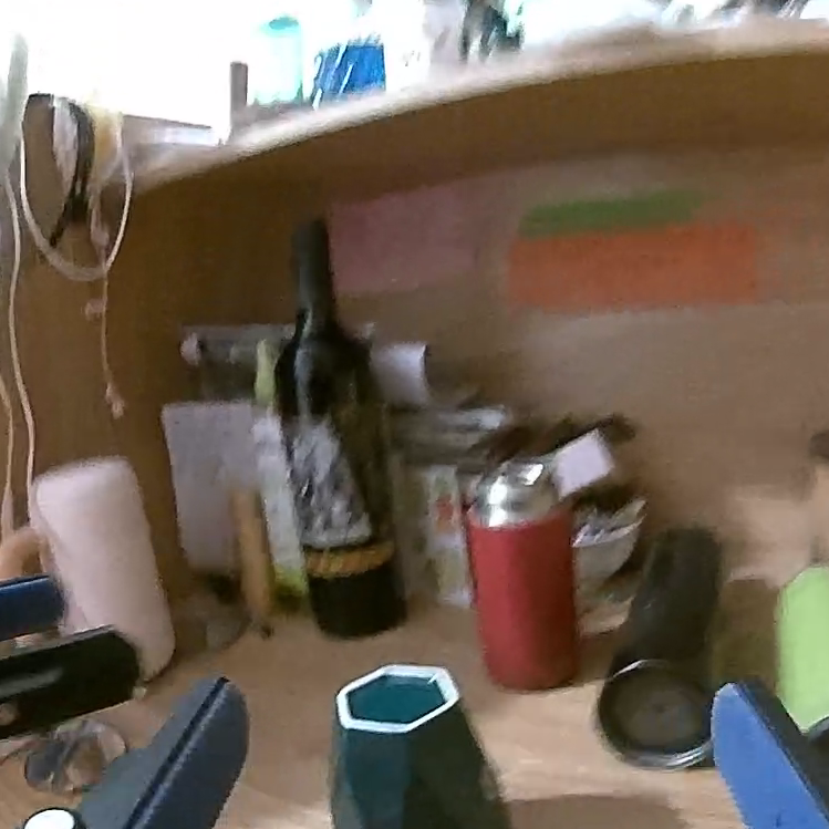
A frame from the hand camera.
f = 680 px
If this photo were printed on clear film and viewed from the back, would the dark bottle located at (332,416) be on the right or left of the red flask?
right

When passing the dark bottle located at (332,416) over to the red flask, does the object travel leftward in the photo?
no

